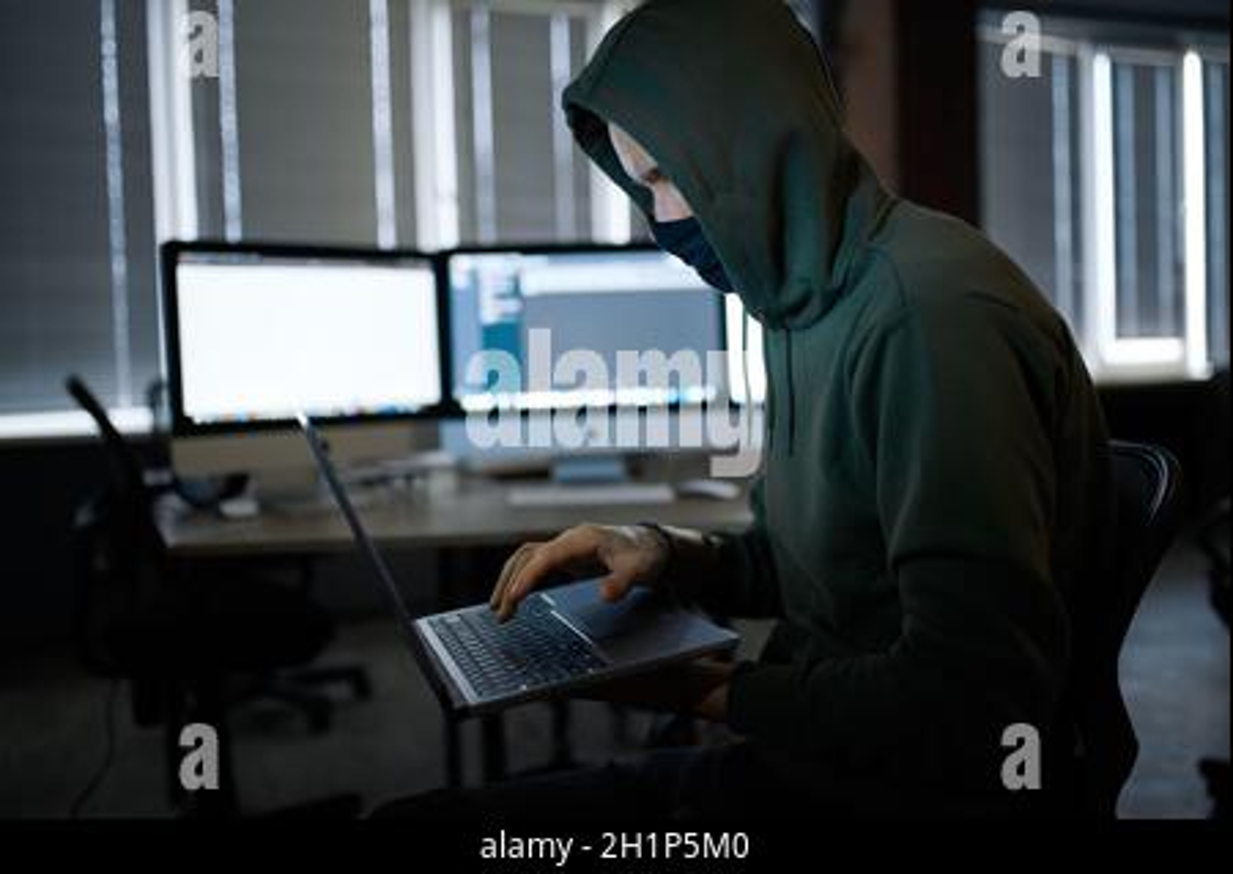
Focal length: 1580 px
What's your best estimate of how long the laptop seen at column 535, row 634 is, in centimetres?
Probably 31.1 cm.
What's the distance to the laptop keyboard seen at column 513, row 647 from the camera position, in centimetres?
128.1 cm, roughly.
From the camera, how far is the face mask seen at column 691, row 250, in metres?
1.445 m from the camera.
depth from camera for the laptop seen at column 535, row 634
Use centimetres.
I'd say 130.6 cm.
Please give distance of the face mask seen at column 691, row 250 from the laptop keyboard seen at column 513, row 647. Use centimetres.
Straight line: 40.8 cm.
